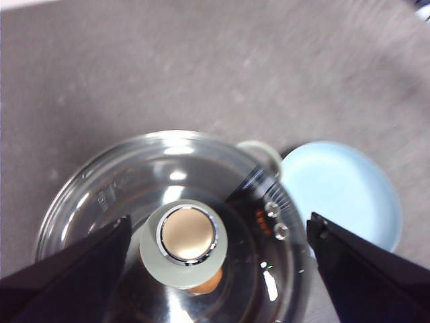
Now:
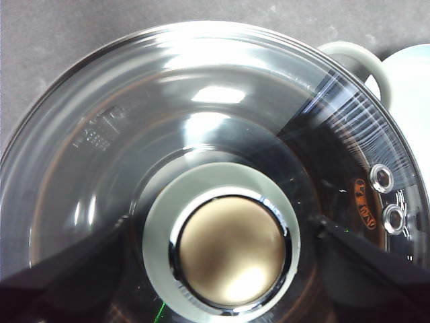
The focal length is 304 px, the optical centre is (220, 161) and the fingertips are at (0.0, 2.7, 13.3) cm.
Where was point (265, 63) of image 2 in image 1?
[212, 155]
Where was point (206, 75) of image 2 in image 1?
[175, 159]
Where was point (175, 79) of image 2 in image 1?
[155, 163]
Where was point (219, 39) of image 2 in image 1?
[182, 140]
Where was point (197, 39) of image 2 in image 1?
[170, 141]
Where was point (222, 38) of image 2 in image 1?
[183, 140]
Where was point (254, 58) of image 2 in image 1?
[205, 152]
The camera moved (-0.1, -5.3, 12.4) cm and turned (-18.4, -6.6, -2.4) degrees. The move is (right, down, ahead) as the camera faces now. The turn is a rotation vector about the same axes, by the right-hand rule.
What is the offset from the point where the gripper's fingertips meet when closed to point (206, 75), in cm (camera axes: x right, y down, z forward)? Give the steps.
In image 1: (175, 159)
Lens distortion: small, but the parallax is too slight for a reliable depth
Depth by eye: about 16.5 cm
Right of the camera = (x - centre x) * depth / focal length = (206 - 220) * 16.5 / 304 = -0.8 cm
Down from the camera = (y - centre y) * depth / focal length = (75 - 161) * 16.5 / 304 = -4.7 cm
Offset = (right, down, depth) - fingertips = (-0.8, -4.7, 16.5) - (0.0, 2.7, 13.3) = (-0.8, -7.4, 3.2) cm
If I closed now, would that point be between the fingertips? no
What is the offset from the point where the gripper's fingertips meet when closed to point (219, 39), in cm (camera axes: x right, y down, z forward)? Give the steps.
In image 1: (182, 140)
Lens distortion: small
Without the rotation = (182, 140) rotated by (18.4, 6.6, 2.4) degrees = (219, 36)
Parallax in y = 36 - 39 = -3 px, too small to triangulate
Depth by eye: about 15.9 cm
Right of the camera = (x - centre x) * depth / focal length = (219 - 220) * 15.9 / 304 = -0.1 cm
Down from the camera = (y - centre y) * depth / focal length = (39 - 161) * 15.9 / 304 = -6.4 cm
Offset = (right, down, depth) - fingertips = (-0.1, -6.4, 15.9) - (0.0, 2.7, 13.3) = (-0.1, -9.1, 2.6) cm
If I closed now, would that point be between the fingertips? no
